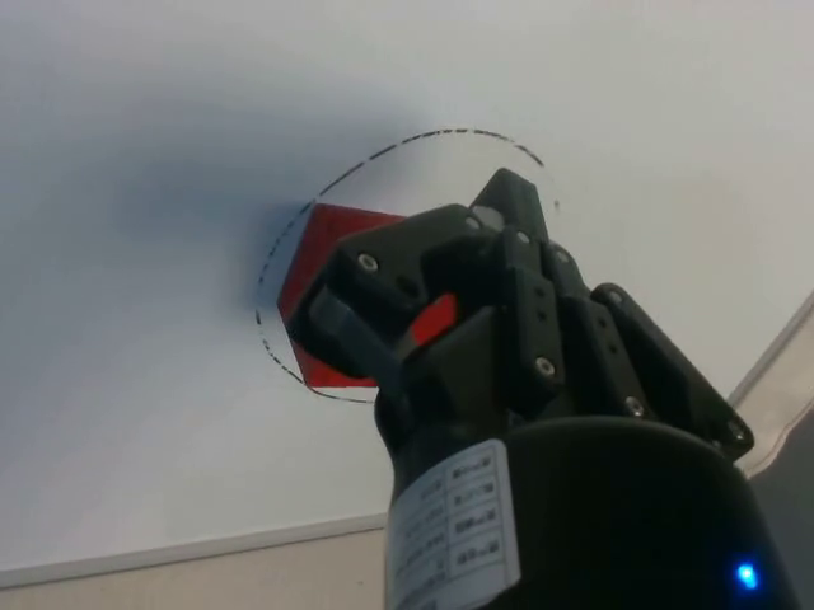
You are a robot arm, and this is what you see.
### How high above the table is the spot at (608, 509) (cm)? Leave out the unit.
19.3

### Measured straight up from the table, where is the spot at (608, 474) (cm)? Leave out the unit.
18.8

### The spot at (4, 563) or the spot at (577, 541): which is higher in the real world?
spot at (577, 541)

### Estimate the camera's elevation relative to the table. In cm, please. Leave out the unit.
23.5

